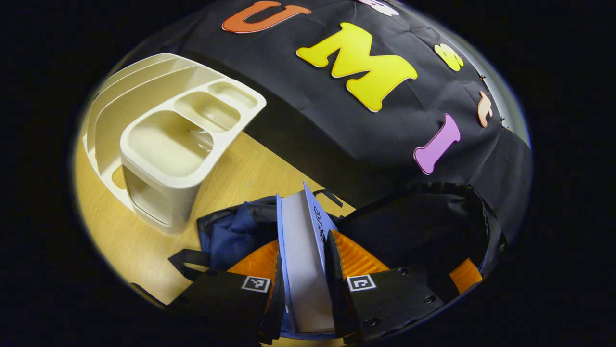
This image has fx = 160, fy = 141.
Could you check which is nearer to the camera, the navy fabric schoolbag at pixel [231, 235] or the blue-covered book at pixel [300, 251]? The blue-covered book is closer to the camera.
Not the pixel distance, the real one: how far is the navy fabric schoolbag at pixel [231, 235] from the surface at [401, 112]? They're about 56.8 centimeters apart.
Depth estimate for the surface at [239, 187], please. 29.8 centimeters or so.
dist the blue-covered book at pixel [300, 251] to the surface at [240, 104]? That's roughly 23.8 centimeters.
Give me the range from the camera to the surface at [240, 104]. Roughly 19.9 centimeters.
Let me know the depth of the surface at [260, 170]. Roughly 38.8 centimeters from the viewpoint.
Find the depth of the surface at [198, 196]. 21.1 centimeters or so.
